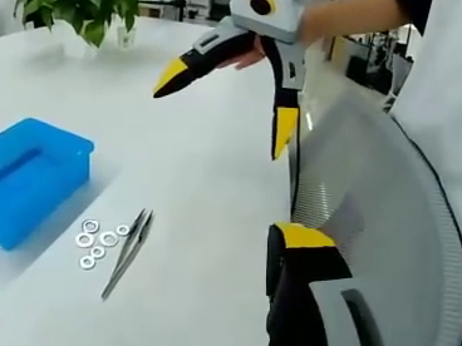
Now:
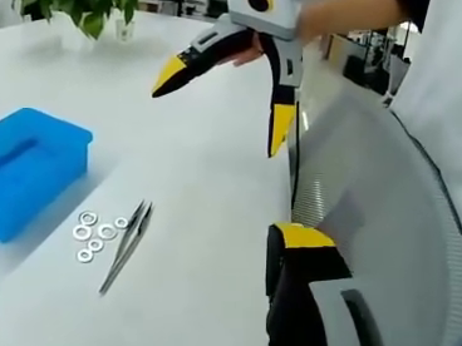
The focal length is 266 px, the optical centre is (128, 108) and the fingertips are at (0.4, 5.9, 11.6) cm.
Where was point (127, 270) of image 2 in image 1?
[128, 275]
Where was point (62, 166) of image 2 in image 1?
[65, 174]
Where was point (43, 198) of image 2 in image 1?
[46, 207]
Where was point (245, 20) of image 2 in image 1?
[247, 24]
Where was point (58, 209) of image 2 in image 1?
[61, 218]
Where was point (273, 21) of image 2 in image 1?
[275, 25]
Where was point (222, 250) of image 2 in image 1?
[223, 255]
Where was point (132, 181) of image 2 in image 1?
[134, 189]
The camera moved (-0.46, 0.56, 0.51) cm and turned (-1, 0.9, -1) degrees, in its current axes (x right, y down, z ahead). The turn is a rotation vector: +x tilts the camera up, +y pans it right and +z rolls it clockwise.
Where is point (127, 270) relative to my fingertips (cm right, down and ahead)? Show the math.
In image 1: (128, 275)
Lens distortion: too large to triangulate
Depth ≈ 20.8 cm
Right of the camera ≈ -0.1 cm
Down from the camera ≈ 14.6 cm
Offset = (right, down, depth) - fingertips = (-0.1, 14.6, 20.8) - (0.4, 5.9, 11.6) = (-0.5, 8.7, 9.2) cm
Between the fingers? no
